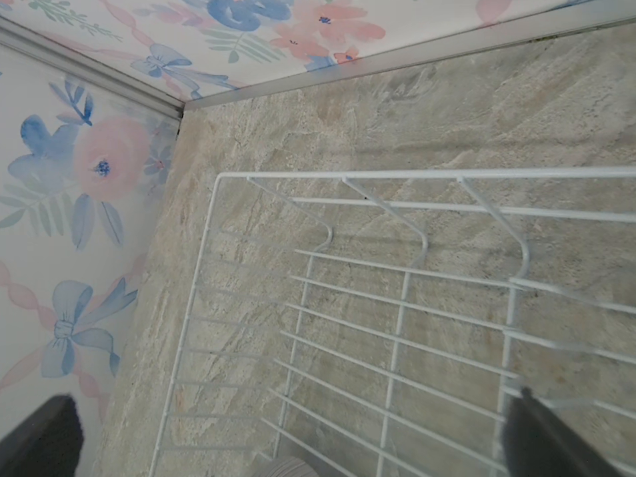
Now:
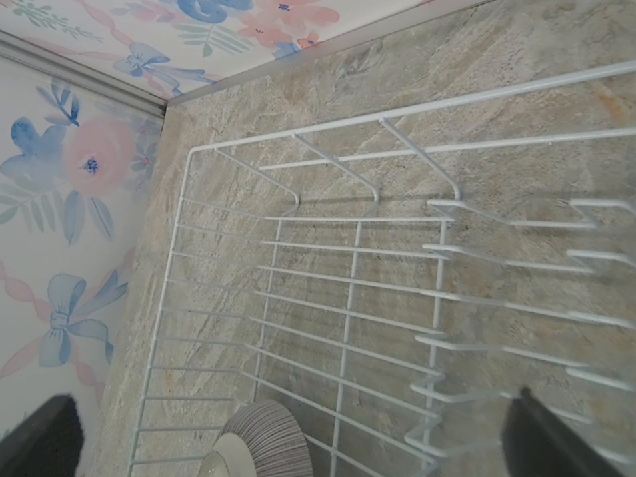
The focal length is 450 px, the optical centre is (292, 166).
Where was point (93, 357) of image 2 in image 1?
[96, 368]
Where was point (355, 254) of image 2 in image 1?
[400, 308]
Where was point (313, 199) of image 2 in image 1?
[348, 234]
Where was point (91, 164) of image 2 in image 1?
[102, 166]
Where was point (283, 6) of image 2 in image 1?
[323, 19]
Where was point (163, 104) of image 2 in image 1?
[180, 106]
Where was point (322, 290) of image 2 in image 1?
[357, 339]
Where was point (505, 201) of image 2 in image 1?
[585, 271]
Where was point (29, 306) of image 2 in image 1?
[33, 314]
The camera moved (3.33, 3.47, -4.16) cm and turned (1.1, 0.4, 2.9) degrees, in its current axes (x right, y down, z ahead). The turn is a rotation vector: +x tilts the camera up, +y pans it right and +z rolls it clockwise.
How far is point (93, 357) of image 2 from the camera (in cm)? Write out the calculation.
Match in image 1: (96, 368)
Lens distortion: small, but non-square pixels can throw off triangulation
Estimated depth ≈ 79.9 cm
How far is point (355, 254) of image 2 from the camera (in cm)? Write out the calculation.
Match in image 1: (400, 308)
Lens distortion: small, but non-square pixels can throw off triangulation
Estimated depth ≈ 42.0 cm
